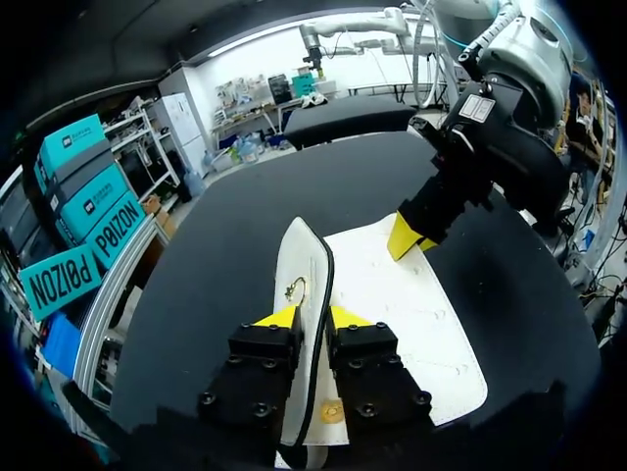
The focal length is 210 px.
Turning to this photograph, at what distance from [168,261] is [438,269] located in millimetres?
489

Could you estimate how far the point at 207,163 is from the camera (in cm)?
365.4

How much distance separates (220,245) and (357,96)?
1852mm

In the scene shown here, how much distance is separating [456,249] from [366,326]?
0.20m

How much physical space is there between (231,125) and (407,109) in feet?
13.21

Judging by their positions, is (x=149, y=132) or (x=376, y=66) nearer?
(x=149, y=132)

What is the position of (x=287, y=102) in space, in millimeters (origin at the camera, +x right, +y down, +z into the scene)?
(-512, -2637, 3549)

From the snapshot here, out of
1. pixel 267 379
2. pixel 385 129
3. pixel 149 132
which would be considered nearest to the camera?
pixel 267 379

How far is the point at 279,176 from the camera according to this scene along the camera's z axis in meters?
0.52

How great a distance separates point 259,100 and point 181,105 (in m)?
1.69

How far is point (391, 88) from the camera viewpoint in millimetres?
3413

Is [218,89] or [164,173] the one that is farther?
[218,89]

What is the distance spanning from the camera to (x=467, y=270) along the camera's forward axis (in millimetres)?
189

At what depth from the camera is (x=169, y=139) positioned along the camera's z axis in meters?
2.80

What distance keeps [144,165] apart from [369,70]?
14.938 ft

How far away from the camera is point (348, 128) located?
907 millimetres

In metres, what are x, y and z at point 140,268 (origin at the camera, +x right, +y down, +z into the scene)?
(-0.864, 0.171, 0.763)

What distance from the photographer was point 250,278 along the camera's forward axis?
276mm

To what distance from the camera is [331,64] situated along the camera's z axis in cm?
315.8

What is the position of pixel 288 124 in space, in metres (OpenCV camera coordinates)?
(-0.150, -0.672, 1.140)

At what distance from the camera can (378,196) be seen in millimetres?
341

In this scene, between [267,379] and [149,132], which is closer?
[267,379]

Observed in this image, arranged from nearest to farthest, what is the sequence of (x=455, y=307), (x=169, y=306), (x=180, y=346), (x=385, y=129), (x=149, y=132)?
(x=455, y=307) < (x=180, y=346) < (x=169, y=306) < (x=385, y=129) < (x=149, y=132)
